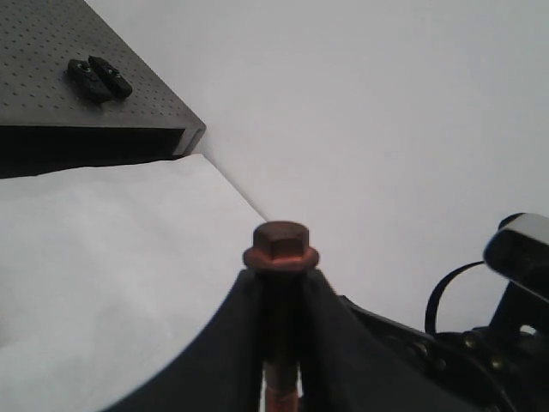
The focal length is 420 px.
Point (411, 22) appears at a camera distance of sixty-two centimetres.
The camera is separated from point (305, 67) by seventy-one centimetres.
Point (265, 210) and point (371, 39) sit about thirty-five centimetres from each other.
The z-distance from the camera to point (188, 289) is fifty-six centimetres.
Of point (170, 312) and point (211, 46), the shallower in depth is point (170, 312).
